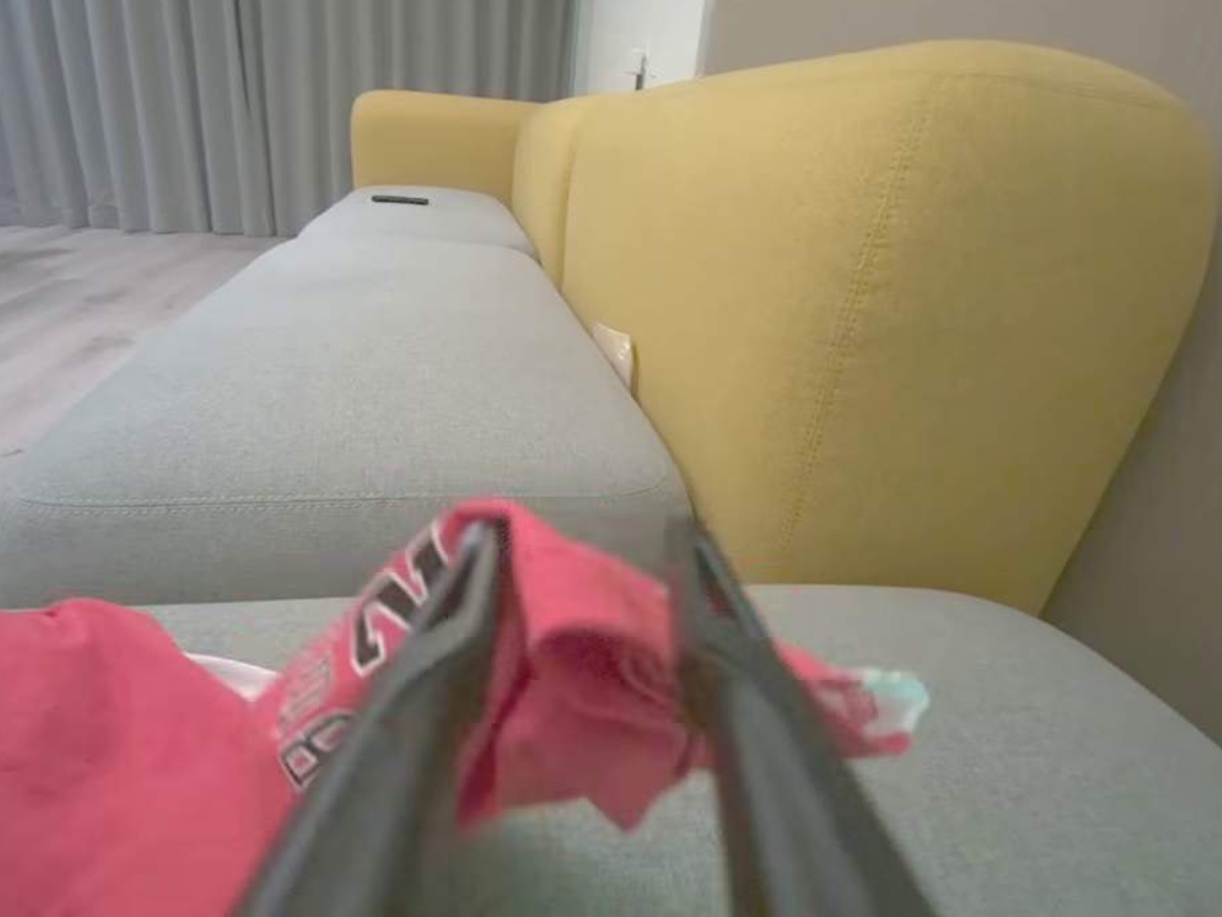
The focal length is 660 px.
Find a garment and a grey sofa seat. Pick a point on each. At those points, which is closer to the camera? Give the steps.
Garment: at (35, 773), depth ≈ 17.3 cm
Grey sofa seat: at (382, 383), depth ≈ 61.6 cm
Compare the depths: 17.3 < 61.6
Closer to the camera: garment
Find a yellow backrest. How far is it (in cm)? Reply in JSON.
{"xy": [891, 228], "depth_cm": 42.0}
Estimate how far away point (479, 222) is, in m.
1.71
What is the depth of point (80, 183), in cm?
309.9
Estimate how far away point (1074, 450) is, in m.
0.51
